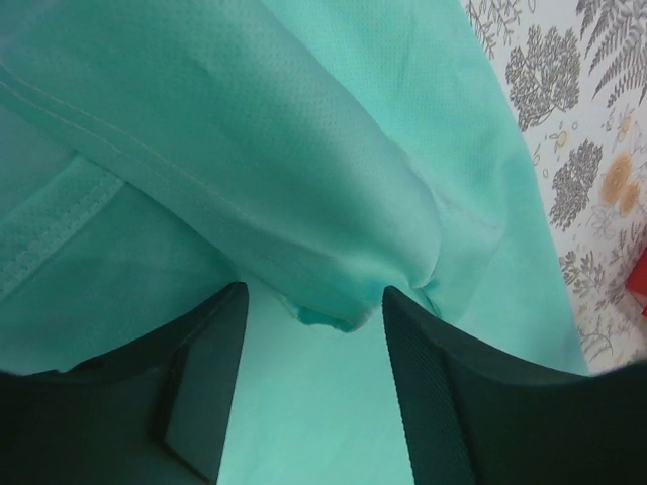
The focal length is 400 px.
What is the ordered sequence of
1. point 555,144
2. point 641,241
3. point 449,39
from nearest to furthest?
point 449,39 → point 555,144 → point 641,241

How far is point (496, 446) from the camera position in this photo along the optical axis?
5.7cm

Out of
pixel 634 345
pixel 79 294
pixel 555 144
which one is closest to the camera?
pixel 79 294

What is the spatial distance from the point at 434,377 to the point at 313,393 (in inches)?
4.99

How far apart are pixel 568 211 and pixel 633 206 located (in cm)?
10.8

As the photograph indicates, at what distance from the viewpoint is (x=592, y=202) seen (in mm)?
292

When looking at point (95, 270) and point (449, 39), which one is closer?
point (95, 270)

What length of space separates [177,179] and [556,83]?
0.724ft

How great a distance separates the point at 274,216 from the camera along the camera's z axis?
11.5 cm

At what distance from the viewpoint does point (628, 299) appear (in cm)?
40.5

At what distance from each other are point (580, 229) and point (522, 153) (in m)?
0.143

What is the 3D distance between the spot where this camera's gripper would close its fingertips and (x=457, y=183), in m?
0.086

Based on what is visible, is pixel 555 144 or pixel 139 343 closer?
pixel 139 343

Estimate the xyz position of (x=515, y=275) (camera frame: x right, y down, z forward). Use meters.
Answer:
(0.132, 0.019, 0.260)

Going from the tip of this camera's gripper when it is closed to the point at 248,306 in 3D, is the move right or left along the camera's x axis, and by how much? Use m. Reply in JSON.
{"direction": "left", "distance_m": 0.025}

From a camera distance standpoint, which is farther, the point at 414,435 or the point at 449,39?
the point at 449,39

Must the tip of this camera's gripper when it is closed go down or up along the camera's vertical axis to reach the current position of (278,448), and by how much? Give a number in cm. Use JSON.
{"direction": "down", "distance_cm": 8.3}

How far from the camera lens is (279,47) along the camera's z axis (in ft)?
0.266

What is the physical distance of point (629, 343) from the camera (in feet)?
1.496

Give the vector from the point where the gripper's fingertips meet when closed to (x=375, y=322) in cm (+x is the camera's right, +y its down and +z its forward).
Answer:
(3.2, 2.2, 5.5)

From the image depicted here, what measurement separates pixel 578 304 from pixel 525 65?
23.4 cm

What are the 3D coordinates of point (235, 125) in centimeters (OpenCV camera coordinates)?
(-1.8, -2.7, 9.0)

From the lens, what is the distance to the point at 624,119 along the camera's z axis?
0.276 m

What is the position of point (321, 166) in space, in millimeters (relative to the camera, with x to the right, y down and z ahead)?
(2, -20, 100)

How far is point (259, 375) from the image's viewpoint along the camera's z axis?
0.176 metres

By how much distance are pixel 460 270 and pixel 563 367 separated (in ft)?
0.852

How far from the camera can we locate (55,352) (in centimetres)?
12.0
